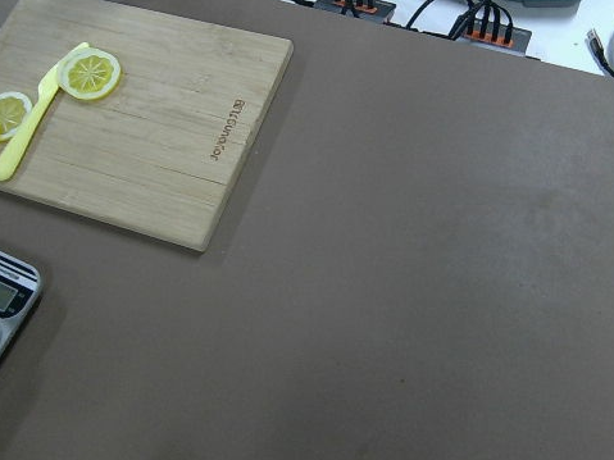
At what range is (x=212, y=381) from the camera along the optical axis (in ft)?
1.67

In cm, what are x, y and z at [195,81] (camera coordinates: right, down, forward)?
(-11.4, -15.2, 60.8)

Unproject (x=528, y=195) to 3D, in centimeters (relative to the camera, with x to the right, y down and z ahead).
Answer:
(20.2, -3.1, 52.7)

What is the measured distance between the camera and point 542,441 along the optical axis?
17.83 inches

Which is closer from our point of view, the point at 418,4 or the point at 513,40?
the point at 513,40

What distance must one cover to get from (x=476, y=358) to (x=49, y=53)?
536mm

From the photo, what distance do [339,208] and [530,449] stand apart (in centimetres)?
25.5

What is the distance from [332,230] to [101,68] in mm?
299

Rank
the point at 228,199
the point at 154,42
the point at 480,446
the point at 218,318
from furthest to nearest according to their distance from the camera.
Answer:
1. the point at 154,42
2. the point at 228,199
3. the point at 218,318
4. the point at 480,446

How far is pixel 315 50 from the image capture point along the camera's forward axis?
62.0 centimetres

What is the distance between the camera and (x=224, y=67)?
60.9 centimetres

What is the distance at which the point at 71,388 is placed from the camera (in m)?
0.53

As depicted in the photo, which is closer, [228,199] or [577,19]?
[228,199]

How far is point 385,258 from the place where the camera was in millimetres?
526

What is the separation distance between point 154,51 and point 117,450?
0.39 meters

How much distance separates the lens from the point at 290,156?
22.77 inches

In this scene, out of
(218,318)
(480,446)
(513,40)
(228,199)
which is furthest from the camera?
(513,40)

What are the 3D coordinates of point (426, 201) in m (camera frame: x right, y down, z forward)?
(0.110, -0.026, 0.539)

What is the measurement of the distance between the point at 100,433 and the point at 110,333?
83mm

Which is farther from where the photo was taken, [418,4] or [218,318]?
[418,4]

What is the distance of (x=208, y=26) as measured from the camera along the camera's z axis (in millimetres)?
632

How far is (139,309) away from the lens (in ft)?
1.78

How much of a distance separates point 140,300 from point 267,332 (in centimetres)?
12.1
